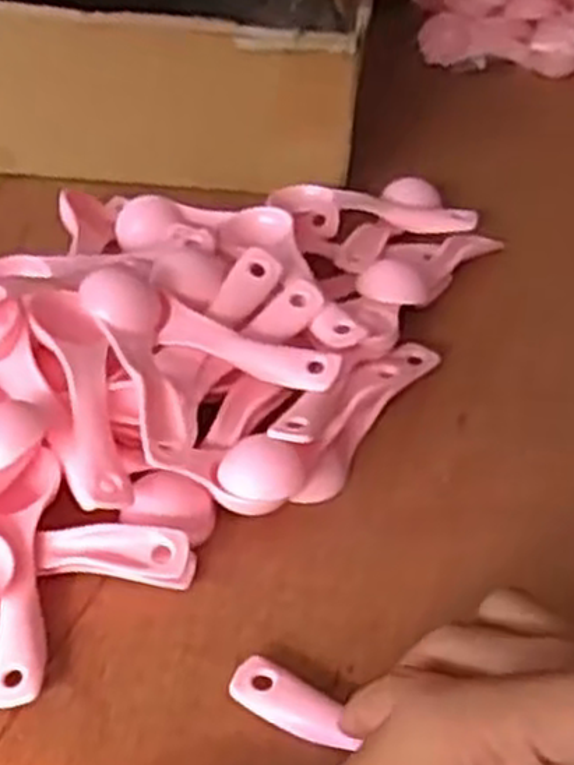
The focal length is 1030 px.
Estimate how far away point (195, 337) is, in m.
0.441
